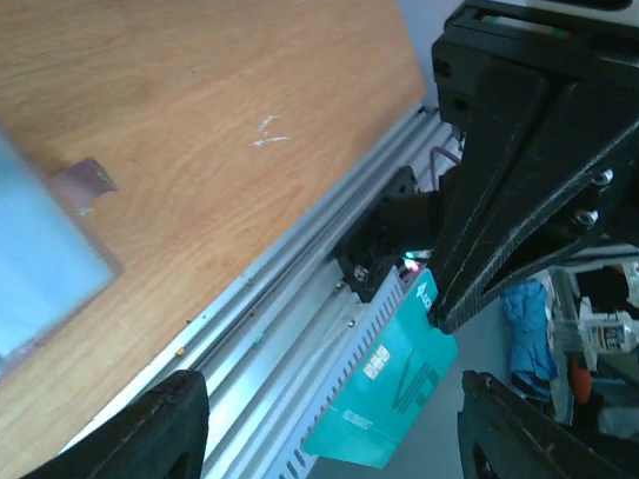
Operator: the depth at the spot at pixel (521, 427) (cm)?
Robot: Looks like 6.8 centimetres.
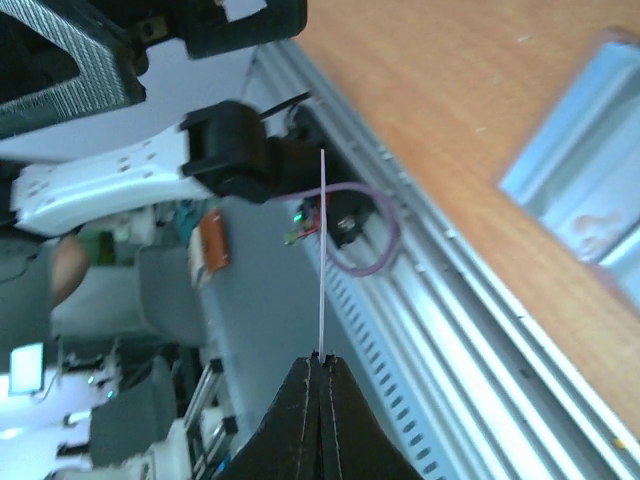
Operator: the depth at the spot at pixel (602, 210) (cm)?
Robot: Looks like 20.3 centimetres.
